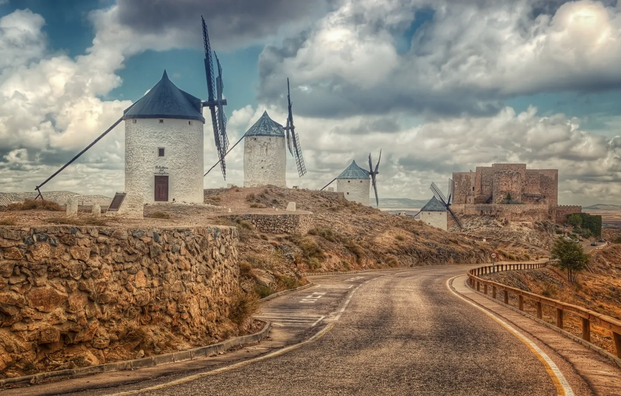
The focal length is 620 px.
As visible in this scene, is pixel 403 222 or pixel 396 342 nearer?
pixel 396 342

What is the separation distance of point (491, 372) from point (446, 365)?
81 centimetres

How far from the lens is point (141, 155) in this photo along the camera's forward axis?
40094 millimetres

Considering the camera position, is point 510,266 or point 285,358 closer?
point 285,358

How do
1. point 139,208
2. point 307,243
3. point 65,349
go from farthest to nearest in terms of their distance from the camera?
point 307,243, point 139,208, point 65,349

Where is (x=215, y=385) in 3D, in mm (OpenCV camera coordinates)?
(-1393, 2749, 9047)

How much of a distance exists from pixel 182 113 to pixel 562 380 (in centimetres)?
3392

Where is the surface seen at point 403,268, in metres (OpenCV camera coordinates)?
(7.21, 5.47, 47.97)

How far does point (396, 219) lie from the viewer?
72.2m

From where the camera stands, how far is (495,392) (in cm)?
901

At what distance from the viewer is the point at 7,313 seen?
8.62 m

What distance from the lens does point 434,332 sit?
1481cm

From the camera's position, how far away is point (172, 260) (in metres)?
11.5

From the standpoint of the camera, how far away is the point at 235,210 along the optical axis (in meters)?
44.3

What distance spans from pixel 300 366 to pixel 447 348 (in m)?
3.54

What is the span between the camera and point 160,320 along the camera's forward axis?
11.2m

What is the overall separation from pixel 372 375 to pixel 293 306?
1073 cm

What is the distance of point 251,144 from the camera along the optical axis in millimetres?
66812

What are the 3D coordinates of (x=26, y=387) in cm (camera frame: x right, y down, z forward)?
(-392, 262, 856)

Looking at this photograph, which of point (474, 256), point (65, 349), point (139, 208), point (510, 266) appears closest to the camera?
point (65, 349)

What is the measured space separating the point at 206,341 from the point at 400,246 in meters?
42.1

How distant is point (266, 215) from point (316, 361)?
29.0 meters

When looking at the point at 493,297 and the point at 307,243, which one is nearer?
the point at 493,297
